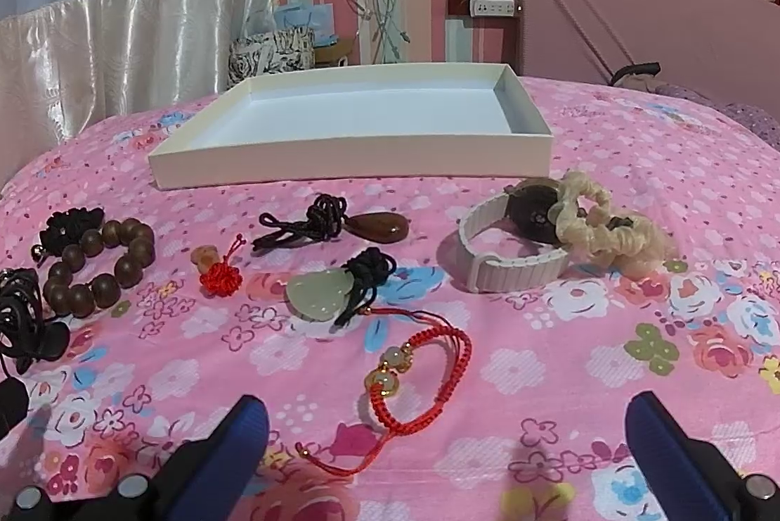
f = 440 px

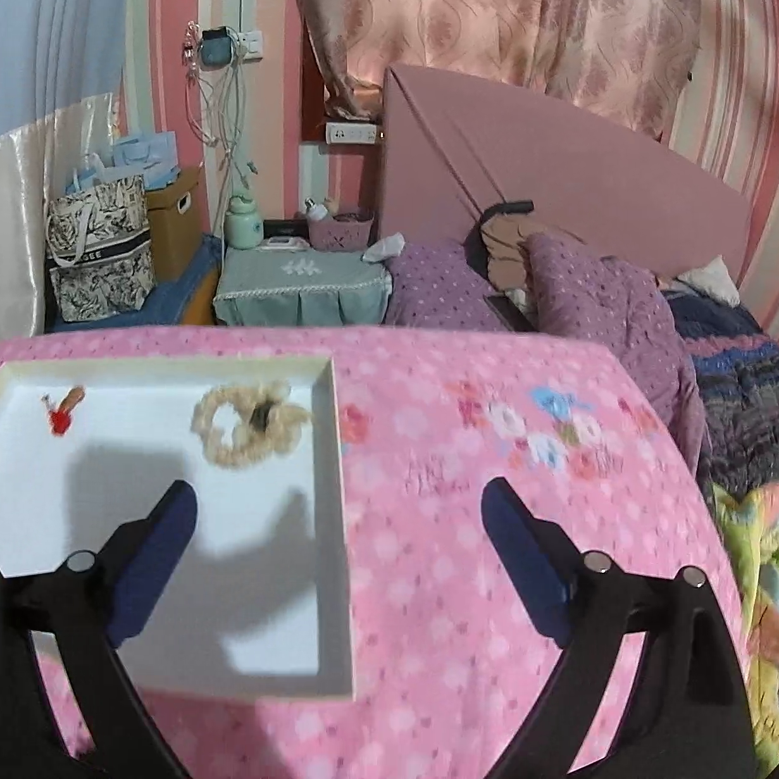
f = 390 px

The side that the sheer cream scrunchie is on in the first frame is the right.
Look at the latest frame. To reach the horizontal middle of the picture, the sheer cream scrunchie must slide right.
